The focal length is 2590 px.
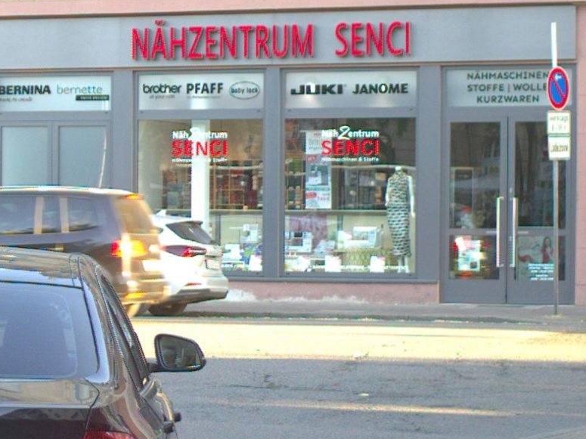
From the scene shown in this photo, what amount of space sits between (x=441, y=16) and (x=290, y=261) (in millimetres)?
4328

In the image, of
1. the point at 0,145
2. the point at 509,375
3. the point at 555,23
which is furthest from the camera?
the point at 0,145

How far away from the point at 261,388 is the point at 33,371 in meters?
13.5

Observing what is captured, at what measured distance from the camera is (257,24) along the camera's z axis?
39.5 m

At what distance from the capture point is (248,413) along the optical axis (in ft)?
62.5

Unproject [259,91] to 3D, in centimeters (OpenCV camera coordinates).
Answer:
(-51, -193, 3963)

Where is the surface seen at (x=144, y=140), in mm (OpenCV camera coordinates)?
(-2304, -1208, 40138)

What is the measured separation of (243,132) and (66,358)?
32.0m

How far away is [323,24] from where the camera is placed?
39168 millimetres

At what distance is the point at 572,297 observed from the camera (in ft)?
125

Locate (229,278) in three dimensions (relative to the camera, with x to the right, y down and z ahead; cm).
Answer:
(-87, 80, 3540)

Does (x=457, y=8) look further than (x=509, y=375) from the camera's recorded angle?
Yes

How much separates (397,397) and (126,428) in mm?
13325

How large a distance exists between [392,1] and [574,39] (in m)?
2.76

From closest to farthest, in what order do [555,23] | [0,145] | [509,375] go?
[509,375]
[555,23]
[0,145]

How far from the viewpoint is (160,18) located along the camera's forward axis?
3999 centimetres

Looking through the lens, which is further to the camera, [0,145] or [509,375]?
[0,145]

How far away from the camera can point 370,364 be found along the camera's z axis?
77.4ft

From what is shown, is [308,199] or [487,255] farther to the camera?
[308,199]

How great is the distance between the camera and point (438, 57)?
127 ft

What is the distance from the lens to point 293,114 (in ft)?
129

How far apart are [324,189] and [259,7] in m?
4.30

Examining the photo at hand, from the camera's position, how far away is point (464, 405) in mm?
19944
